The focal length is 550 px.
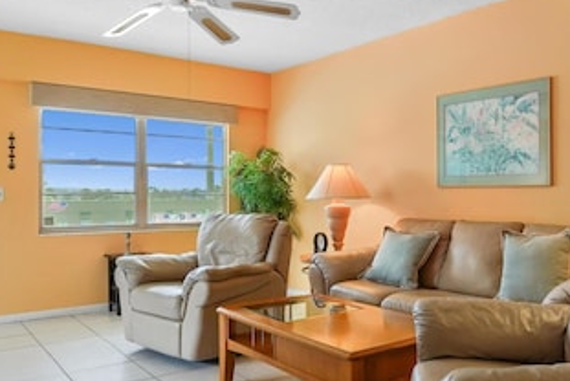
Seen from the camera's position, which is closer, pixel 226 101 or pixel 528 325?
pixel 528 325

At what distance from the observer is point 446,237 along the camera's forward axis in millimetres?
3828

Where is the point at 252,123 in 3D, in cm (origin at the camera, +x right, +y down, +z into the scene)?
(-34, -73, 639)

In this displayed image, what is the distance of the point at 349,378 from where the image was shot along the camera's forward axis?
2113mm

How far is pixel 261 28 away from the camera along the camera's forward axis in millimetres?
4702

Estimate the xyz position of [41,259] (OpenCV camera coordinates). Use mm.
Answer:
(-2114, 633, 5125)

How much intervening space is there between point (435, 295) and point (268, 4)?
6.33 ft

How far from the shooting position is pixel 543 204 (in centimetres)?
351

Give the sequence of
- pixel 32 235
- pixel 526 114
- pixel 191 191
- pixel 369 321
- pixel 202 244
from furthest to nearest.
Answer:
pixel 191 191 > pixel 32 235 > pixel 202 244 > pixel 526 114 > pixel 369 321

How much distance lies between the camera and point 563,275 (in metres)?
2.87

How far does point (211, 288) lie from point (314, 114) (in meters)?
2.82

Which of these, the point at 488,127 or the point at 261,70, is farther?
the point at 261,70

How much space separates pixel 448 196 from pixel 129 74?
10.6ft

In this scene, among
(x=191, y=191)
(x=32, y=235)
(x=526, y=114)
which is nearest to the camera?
(x=526, y=114)

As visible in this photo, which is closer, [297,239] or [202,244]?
[202,244]

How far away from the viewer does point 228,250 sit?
160 inches

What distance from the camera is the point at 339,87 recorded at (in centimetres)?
533

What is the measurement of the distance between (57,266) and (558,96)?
4.39 meters

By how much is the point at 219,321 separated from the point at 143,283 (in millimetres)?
875

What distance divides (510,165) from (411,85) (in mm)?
1206

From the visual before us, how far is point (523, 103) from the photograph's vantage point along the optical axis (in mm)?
3645

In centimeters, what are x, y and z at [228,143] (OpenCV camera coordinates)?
(-59, -49, 623)

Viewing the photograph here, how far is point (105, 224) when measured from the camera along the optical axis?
551cm
